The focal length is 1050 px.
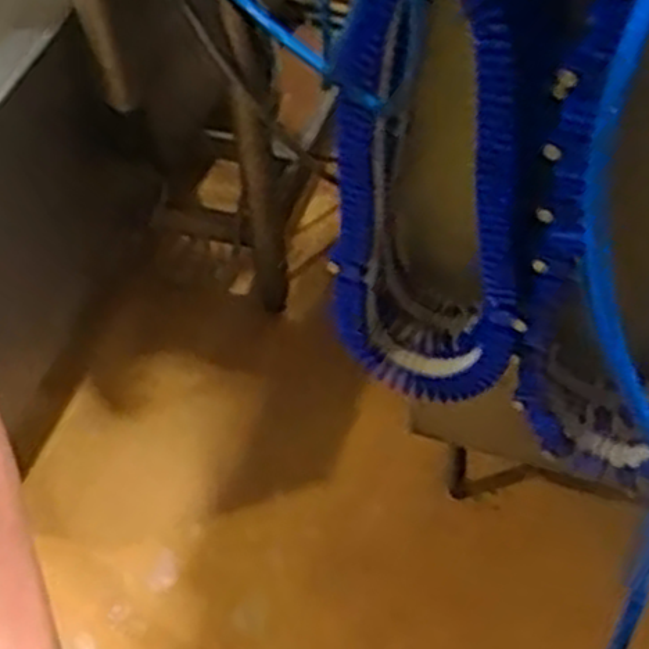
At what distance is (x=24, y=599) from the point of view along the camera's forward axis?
0.381 metres

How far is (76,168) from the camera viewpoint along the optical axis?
149.9 cm

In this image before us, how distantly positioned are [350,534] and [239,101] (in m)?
0.603

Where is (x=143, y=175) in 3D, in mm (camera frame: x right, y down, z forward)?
(-258, -213, 1517)

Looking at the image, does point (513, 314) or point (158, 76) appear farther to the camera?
point (158, 76)

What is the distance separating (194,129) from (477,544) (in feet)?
2.349

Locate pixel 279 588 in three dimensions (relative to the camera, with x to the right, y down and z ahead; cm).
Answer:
(-6.0, 35.4, 138.8)

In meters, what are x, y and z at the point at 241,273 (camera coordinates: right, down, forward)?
(-0.133, -0.081, 1.696)

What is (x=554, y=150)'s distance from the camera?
2.418 ft

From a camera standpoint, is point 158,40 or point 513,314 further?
point 158,40

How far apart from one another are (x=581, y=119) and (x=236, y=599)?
2.888 feet

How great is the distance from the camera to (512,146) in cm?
75.6

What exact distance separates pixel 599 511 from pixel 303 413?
0.482m

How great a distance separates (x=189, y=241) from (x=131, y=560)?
55.3 cm

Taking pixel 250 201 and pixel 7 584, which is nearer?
pixel 7 584

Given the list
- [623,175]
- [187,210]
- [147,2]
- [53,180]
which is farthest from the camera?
[187,210]

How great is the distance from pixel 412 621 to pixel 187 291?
0.682m

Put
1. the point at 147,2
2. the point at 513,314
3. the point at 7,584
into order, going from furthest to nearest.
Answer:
the point at 147,2, the point at 513,314, the point at 7,584

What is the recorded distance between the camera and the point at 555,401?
1.040 m

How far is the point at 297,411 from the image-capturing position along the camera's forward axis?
164.6 cm

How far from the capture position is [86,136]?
4.904 feet

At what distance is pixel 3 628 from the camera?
0.372m

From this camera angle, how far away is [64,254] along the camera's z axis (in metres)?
1.528
